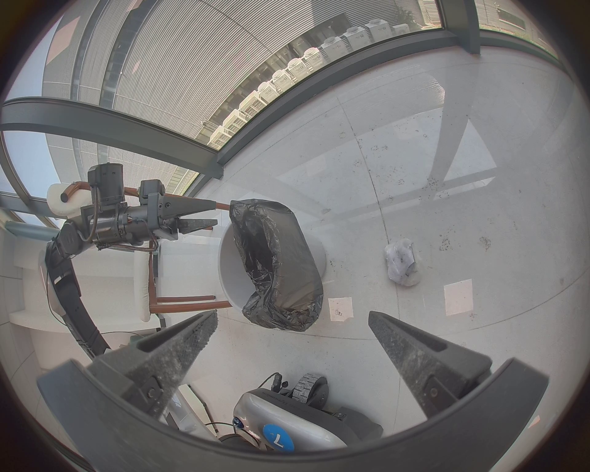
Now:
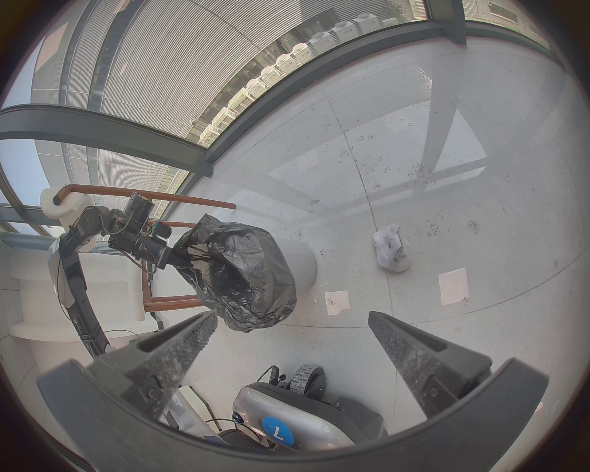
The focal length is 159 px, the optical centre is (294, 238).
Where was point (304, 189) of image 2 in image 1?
[315, 197]
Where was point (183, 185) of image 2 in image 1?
[193, 185]
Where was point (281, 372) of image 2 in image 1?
[284, 379]
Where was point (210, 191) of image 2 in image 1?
[219, 194]
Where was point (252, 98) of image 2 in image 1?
[263, 101]
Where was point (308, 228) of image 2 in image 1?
[318, 237]
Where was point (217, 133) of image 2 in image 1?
[227, 134]
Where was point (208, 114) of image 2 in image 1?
[219, 115]
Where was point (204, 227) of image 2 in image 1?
moved
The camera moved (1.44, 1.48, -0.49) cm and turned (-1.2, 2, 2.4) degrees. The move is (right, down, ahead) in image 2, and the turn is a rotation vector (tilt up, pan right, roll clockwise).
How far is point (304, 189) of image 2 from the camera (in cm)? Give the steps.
Match in image 1: (315, 197)
Lens distortion: small
Without the rotation = (315, 197) rotated by (1.2, -2, -2.4) degrees = (308, 193)
Disparity in x = 308 − 304 = 4 px, too small to triangulate
Estimated depth ≈ 52.9 cm
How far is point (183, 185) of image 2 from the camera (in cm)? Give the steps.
Match in image 1: (193, 185)
Lens distortion: too large to triangulate
Estimated depth ≈ 112.2 cm
